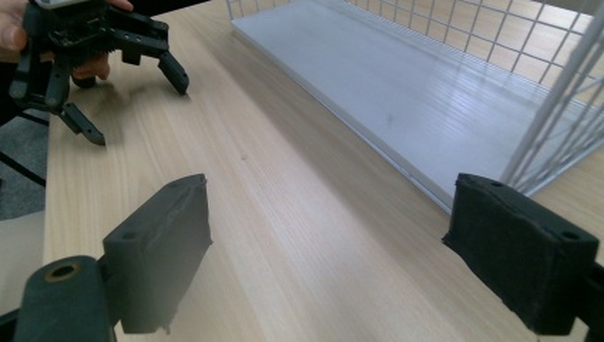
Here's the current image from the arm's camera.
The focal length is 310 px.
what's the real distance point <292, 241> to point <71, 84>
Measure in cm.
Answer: 35.1 centimeters
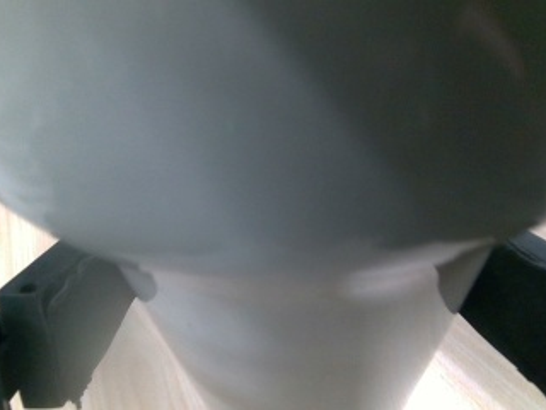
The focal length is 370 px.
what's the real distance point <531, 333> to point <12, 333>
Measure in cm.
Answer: 9.5 centimeters
